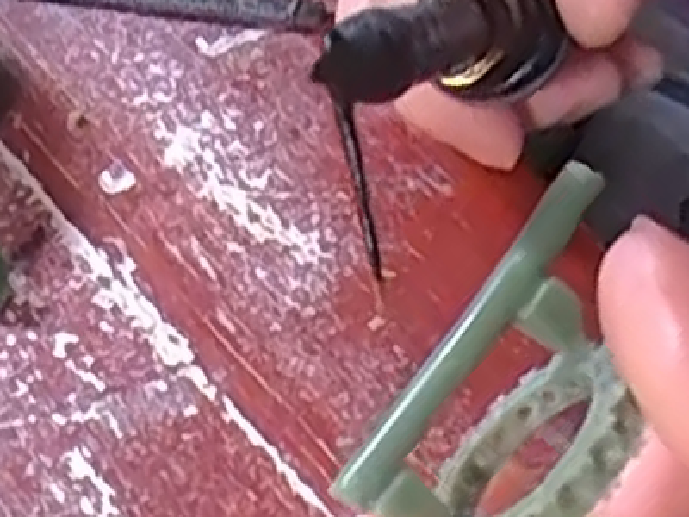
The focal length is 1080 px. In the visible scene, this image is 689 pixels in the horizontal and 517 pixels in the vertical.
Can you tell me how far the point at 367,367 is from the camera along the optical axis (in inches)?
7.07

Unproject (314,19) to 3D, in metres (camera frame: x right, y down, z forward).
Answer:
(-0.007, -0.050, 0.235)

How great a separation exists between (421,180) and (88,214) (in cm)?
6.2

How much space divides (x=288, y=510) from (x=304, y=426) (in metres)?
0.015

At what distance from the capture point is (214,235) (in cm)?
19.6

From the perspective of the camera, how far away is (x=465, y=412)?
0.175 meters

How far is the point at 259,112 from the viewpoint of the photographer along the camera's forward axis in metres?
0.218

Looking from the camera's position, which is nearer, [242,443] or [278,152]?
[242,443]

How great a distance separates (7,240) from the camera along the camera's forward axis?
0.630 ft

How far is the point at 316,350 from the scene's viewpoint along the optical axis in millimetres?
181

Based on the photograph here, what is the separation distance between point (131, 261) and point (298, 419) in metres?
0.044

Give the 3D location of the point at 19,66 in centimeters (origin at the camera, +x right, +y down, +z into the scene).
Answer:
(-6.7, -4.1, 22.2)

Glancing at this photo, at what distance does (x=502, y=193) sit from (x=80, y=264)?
3.05 inches

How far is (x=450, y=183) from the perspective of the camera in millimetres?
208

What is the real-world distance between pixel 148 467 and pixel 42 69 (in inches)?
3.89

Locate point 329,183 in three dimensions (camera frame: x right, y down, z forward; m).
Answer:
(-0.003, -0.014, 0.206)

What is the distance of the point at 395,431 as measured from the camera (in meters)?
0.108

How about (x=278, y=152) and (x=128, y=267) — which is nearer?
(x=128, y=267)

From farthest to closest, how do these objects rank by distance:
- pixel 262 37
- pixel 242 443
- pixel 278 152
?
pixel 262 37, pixel 278 152, pixel 242 443

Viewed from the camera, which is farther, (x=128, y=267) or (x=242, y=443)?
(x=128, y=267)

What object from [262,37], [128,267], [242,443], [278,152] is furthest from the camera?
[262,37]

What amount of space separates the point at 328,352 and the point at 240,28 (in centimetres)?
8.6

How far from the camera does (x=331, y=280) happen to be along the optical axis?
191 millimetres
